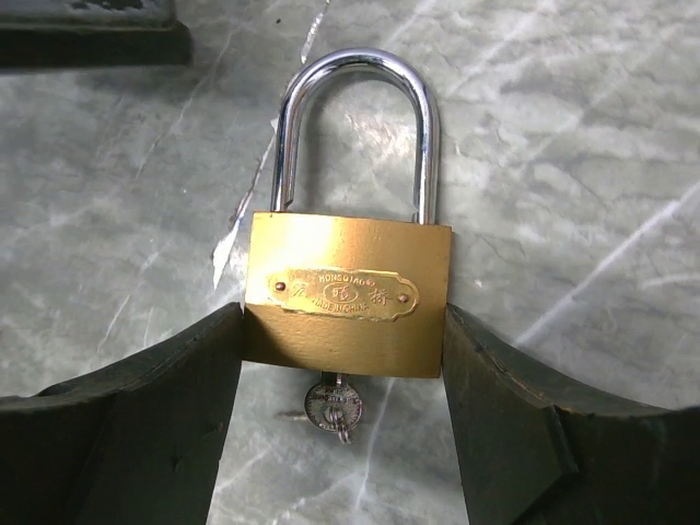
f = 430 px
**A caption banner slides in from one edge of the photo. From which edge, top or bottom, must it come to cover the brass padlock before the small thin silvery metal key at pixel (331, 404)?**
top

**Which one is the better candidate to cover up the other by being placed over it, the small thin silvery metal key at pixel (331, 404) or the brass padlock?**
the brass padlock

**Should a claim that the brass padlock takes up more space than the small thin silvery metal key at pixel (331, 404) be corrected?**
no

